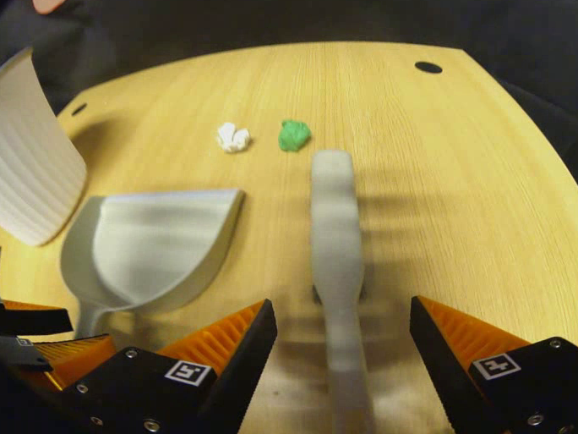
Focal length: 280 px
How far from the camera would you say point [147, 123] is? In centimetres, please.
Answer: 38.4 cm
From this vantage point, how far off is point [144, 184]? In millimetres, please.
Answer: 305 mm
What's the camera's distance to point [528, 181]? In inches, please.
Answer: 9.2 in
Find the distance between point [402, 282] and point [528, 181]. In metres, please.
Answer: 0.220 m
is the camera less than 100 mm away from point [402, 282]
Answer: no
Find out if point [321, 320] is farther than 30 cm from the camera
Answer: no
